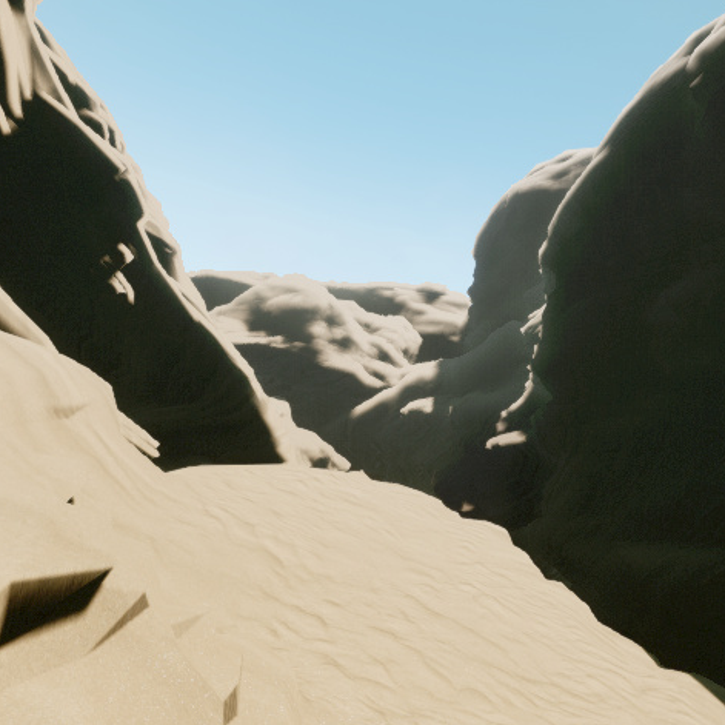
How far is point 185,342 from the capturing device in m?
17.6

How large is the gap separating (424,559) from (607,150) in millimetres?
30698

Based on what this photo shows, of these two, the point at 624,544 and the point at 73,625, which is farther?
the point at 624,544

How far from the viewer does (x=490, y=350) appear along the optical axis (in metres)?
64.6

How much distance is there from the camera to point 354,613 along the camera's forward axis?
6.70 m

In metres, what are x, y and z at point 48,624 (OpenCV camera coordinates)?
(-1.42, 1.19, 2.11)

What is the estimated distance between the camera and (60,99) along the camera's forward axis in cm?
1237

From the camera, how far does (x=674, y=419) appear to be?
2447cm

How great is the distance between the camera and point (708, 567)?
703 inches

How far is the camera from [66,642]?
214cm

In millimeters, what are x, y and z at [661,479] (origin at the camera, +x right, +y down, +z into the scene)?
(13619, 5421, 23061)

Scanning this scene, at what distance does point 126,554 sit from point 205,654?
0.92m

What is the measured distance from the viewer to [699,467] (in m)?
21.9

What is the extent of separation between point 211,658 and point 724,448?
24.8m

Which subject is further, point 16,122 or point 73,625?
point 16,122

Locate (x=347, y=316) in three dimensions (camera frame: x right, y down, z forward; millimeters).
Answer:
(-2666, -7280, 80058)

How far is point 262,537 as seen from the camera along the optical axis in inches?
298

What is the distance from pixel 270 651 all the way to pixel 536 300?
64.9 m

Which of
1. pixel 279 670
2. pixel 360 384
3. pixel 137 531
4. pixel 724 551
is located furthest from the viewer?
pixel 360 384

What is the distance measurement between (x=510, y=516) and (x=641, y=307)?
732 inches

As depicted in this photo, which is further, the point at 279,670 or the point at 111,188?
the point at 111,188

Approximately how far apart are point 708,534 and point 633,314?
13.3 meters

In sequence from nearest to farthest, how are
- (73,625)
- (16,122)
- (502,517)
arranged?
(73,625), (16,122), (502,517)
